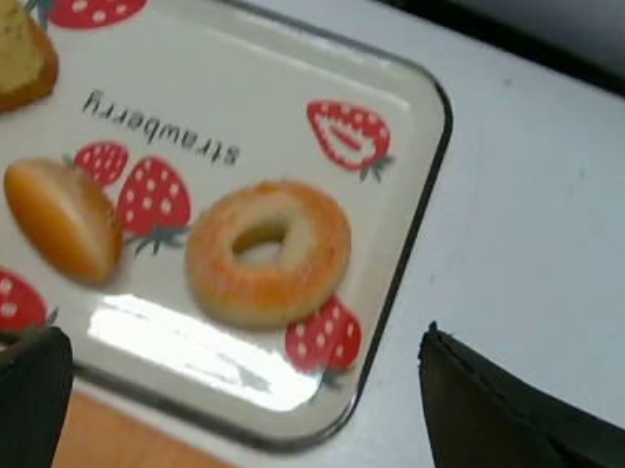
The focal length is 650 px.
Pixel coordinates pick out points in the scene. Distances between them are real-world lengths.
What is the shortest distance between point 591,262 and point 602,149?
0.084 metres

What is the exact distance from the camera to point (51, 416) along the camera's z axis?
5.08 inches

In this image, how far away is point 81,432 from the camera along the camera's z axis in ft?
1.123

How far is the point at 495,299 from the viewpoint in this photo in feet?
1.328

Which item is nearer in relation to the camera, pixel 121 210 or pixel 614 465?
pixel 614 465

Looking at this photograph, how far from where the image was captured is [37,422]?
0.398ft

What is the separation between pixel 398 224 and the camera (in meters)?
0.411

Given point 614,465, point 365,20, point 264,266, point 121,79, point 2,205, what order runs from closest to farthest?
point 614,465
point 264,266
point 2,205
point 121,79
point 365,20

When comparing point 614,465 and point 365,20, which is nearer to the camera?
point 614,465

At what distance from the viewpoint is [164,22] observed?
0.452 metres

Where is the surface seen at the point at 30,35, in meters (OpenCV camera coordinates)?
(-0.182, -0.128, 0.411)

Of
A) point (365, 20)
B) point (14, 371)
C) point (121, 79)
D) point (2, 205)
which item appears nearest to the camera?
point (14, 371)

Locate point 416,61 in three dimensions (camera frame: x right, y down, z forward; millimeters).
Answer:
(71, -118, 457)

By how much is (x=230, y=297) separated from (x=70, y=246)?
9.3 cm

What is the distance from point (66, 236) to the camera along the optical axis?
34.7 centimetres

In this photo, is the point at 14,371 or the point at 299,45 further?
the point at 299,45

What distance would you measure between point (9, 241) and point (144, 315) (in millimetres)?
98

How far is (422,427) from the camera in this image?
371mm

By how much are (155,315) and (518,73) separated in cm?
29.9

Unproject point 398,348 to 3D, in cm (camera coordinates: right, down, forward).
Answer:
(5.1, 6.9, 38.6)

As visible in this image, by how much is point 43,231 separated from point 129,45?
0.521ft

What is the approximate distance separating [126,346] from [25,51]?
0.655ft

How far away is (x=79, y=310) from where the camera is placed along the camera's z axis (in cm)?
37.7
